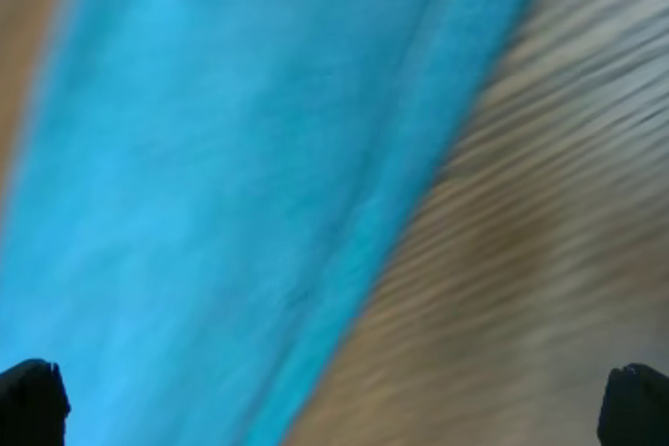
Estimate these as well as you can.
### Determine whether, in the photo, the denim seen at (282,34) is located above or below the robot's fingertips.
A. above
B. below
A.

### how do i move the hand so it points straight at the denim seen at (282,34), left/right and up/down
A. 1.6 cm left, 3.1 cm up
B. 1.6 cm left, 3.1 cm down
A.

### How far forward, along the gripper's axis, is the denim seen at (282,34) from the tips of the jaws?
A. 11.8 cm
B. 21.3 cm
A.

